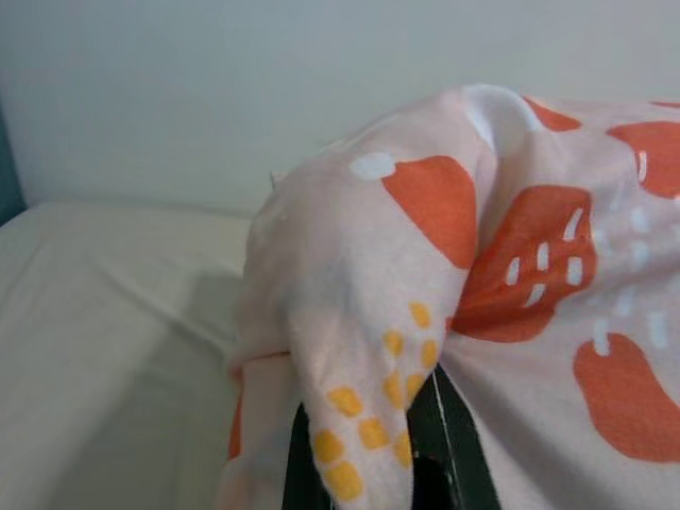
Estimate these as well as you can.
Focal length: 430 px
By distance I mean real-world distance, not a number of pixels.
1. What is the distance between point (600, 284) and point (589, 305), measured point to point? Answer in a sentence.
The distance from point (600, 284) to point (589, 305) is 0.6 cm.
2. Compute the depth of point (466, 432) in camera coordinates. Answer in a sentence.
In camera coordinates, point (466, 432) has a depth of 6.7 cm.
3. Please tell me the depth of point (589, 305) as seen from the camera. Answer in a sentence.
In this image, the depth of point (589, 305) is roughly 11.4 cm.
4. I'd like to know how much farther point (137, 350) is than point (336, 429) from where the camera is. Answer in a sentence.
Compared with point (336, 429), point (137, 350) is farther from the lens by 49.4 cm.
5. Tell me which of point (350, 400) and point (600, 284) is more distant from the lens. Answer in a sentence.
Of point (350, 400) and point (600, 284), the more remote from the camera is point (600, 284).
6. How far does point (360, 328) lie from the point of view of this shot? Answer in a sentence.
Relative to the camera, point (360, 328) sits at a depth of 6.6 cm.
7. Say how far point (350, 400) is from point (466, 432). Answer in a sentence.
A straight line from point (350, 400) to point (466, 432) would be 2.0 cm long.
